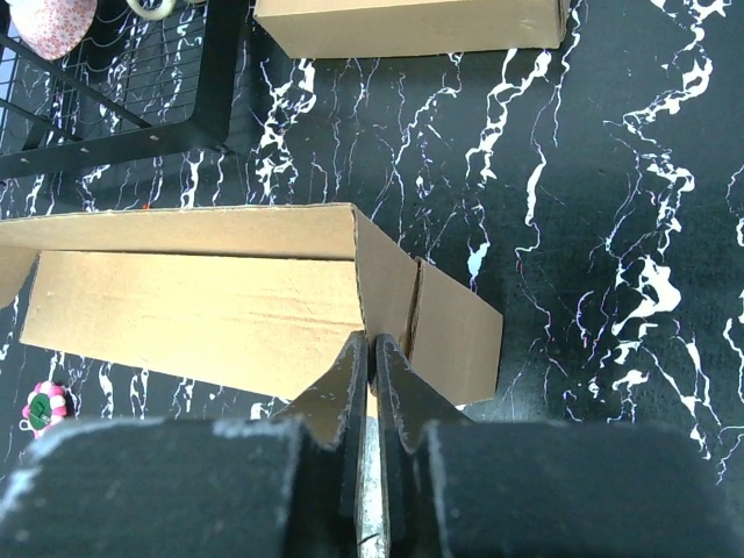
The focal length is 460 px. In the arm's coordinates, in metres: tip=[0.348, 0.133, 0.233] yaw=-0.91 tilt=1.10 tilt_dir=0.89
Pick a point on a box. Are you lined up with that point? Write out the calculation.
Box: pixel (244, 297)
Where the gripper would land if lowered vertically: (433, 350)
Offset right in the picture ≈ -0.077 m
Offset up in the picture ≈ 0.025 m
Picture right, in the arm's axes = (cos(yaw), sin(yaw)) = (cos(-0.91), sin(-0.91)) = (0.614, -0.790)
Picture up, in the arm's axes = (-sin(yaw), cos(yaw)) = (0.790, 0.614)
Move = offset right × picture right + offset up × picture up = -0.077 × (0.614, -0.790) + 0.025 × (0.790, 0.614) = (-0.028, 0.076) m
Target = tip + move = (0.348, 0.133) + (-0.028, 0.076) = (0.320, 0.209) m
Distance to move = √((-0.028)² + 0.076²) = 0.081 m
Lined up (within 0.02 m)? 0.081 ≥ 0.02, so no
